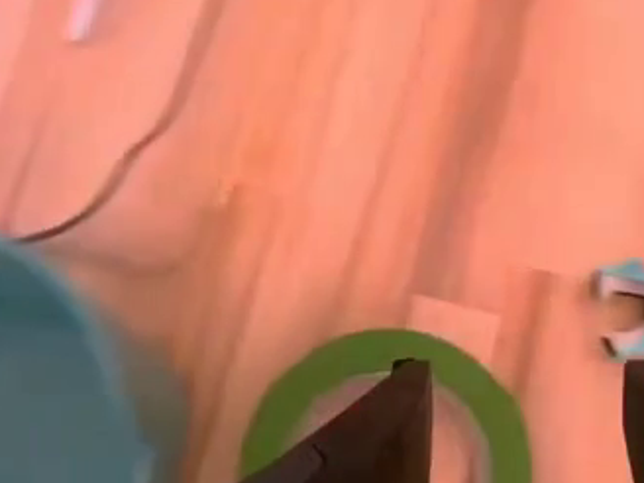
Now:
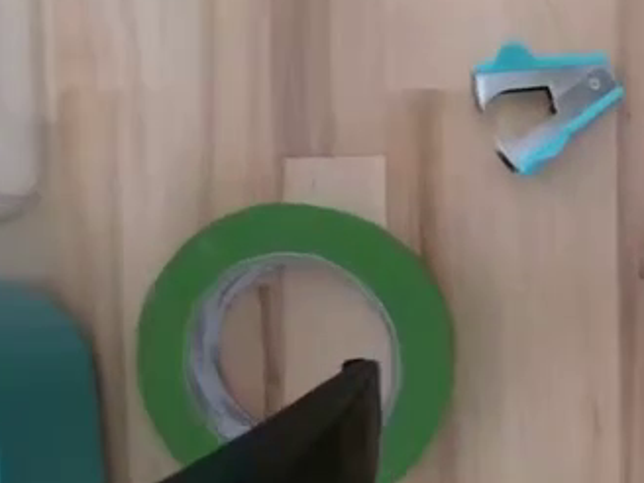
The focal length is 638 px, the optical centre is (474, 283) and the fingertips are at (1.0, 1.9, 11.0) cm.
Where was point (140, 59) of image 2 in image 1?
[312, 180]
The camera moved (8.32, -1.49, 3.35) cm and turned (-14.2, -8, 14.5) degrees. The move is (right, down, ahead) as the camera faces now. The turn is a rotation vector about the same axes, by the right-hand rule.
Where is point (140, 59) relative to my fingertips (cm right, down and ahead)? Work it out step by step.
Same point in image 1: (312, 180)
Lens distortion: small
Corrected for the turn = (312, 180) rotated by (14.2, 8, -14.5) degrees = (355, 50)
Shift in x = 355 − 140 = 215 px
Pixels from centre = 355 − 474 = -119 px
Depth = (focal length × move right − pixels from centre × move ahead) / shift = (638 × 8.32 − (-119) × 3.35) / 215 = (5308.16 − (-398.65)) / 215 = 5706.81 / 215 = 26.5 cm
Right of the camera ≈ -14.0 cm
Down from the camera ≈ -9.4 cm
Offset = (right, down, depth) − fingertips = (-14.0, -9.4, 26.5) − (1.0, 1.9, 11.0) = (-15.0, -11.3, 15.5) cm
Between the fingers? no
